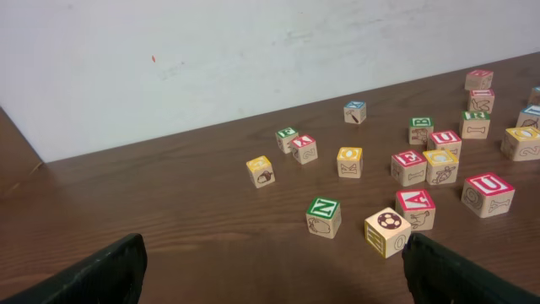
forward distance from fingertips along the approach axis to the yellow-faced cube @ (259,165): 26.8 centimeters
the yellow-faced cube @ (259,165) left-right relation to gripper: left
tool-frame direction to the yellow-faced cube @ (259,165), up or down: down
